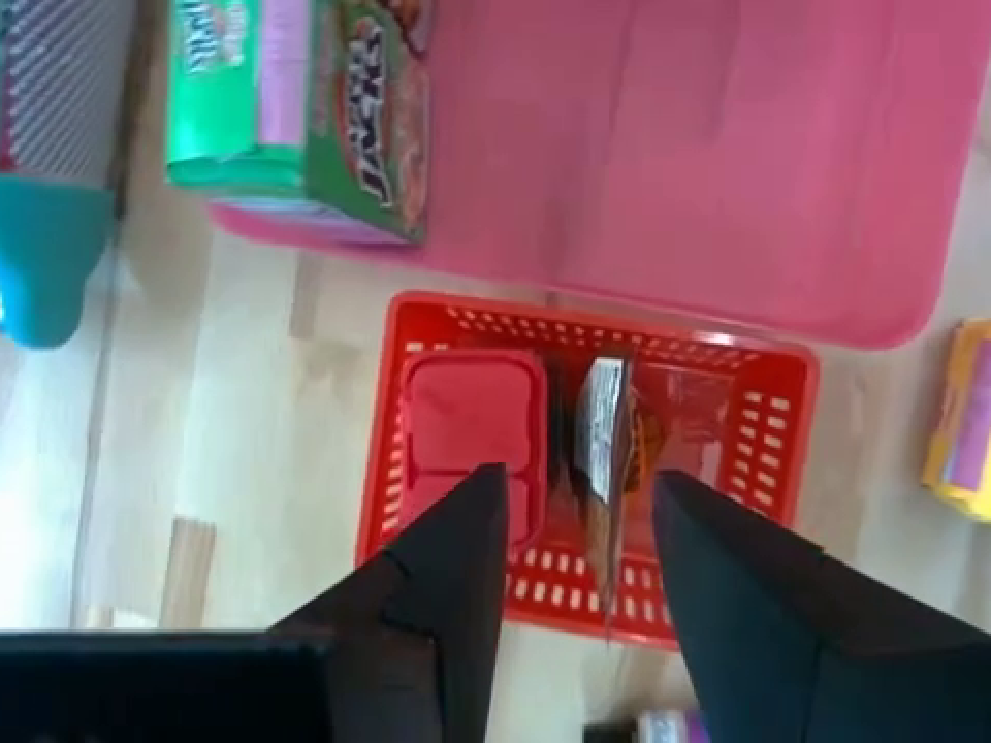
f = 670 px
<question>Tell me how far into the scene the red basket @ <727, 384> sits, measured from the camera. Tell me briefly.</question>
<answer>I'd estimate 28.2 centimetres.</answer>
<question>Do I correct left or right to get aligned with the red basket? Tell me briefly.</question>
<answer>Should be right.</answer>
<question>What is the distance that the fingertips are from the red-lidded container @ <475, 393>? Tell me briefly.</question>
<answer>The gap is 10.7 centimetres.</answer>
